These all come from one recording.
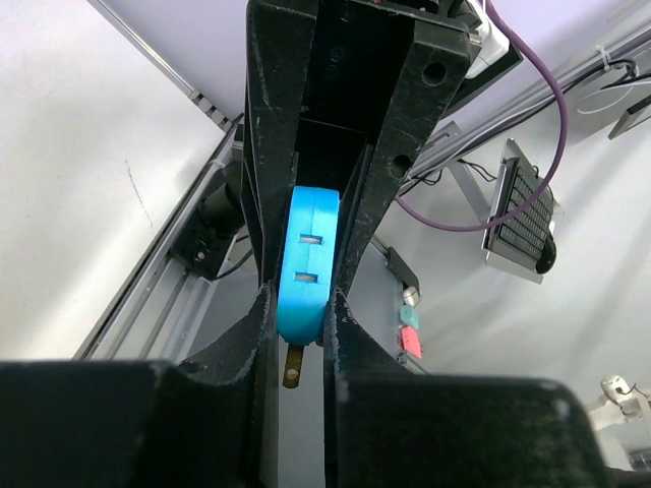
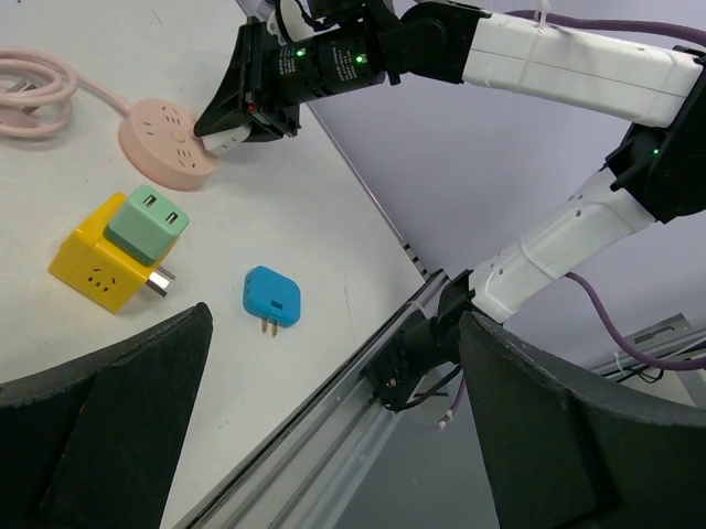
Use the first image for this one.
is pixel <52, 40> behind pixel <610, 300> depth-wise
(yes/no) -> no
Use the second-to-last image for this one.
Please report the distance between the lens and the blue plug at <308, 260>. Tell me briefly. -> About 13.2 cm from the camera.
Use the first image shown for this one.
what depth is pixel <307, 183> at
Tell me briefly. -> That's 19.0 cm.
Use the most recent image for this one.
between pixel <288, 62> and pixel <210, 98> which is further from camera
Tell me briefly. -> Pixel <210, 98> is farther.
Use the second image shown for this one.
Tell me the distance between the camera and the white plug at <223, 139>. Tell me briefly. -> Approximately 45.7 cm.
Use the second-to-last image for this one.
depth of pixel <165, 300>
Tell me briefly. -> I'd say 46.4 cm.
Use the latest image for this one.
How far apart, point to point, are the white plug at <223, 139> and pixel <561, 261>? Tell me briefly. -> roughly 37.7 cm
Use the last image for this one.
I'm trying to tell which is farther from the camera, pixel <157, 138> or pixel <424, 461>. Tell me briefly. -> The farther one is pixel <424, 461>.
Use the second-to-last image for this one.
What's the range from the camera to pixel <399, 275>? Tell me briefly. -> I'd say 97.5 cm.
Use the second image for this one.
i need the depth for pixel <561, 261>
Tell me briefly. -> About 44.5 cm from the camera.
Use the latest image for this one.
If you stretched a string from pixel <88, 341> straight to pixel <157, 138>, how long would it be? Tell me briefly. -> 21.9 cm or so.
